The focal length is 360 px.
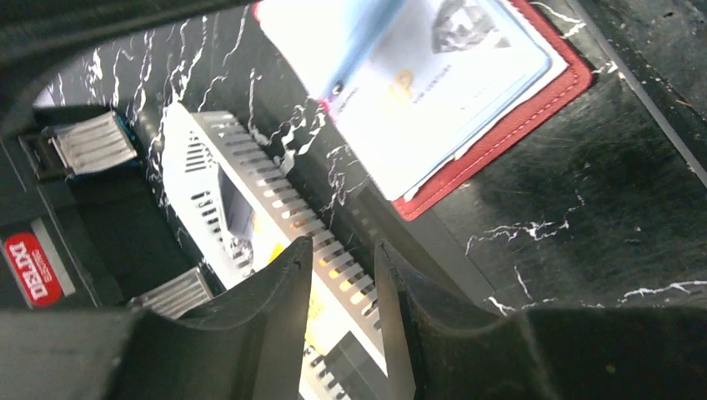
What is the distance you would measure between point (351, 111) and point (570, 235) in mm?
114

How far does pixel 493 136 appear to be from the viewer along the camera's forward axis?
147 mm

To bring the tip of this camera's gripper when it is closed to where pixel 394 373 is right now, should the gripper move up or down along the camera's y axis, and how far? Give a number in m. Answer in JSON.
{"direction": "down", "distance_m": 0.026}

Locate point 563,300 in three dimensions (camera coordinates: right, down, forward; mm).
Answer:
(93, 42, 154)

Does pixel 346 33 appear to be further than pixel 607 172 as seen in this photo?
Yes

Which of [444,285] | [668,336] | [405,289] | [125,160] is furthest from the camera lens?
[125,160]

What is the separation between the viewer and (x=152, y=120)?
0.389m

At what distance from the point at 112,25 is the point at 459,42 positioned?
0.377 feet

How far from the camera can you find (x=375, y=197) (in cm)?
20.8

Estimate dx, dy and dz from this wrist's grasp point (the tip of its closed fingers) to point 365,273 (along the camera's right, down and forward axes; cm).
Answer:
(1.4, 2.7, 8.2)

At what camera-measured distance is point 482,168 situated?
159 millimetres

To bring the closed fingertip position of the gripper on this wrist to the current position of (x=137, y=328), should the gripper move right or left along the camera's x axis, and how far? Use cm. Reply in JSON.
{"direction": "left", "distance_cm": 1.7}

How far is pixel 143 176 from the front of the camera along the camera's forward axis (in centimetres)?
45.9

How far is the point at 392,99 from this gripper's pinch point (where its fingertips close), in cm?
7.2

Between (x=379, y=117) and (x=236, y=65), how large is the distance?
0.139 meters

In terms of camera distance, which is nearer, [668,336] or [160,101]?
[668,336]

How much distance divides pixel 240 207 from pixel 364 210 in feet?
0.356

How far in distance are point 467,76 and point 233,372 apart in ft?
0.431

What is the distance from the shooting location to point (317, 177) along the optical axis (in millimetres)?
236

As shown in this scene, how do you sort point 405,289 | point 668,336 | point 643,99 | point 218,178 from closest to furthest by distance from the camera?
point 668,336 < point 405,289 < point 643,99 < point 218,178

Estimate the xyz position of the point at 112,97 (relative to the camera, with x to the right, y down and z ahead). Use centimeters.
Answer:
(-29.6, -13.5, 45.2)

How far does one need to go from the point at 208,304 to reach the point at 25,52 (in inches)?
2.49

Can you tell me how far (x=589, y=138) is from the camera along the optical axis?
0.129 meters

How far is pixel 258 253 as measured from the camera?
0.282 meters

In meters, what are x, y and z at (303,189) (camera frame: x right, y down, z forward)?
(-0.030, -0.010, 0.249)

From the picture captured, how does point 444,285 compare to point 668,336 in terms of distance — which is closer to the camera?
point 668,336

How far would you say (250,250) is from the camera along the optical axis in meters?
0.289
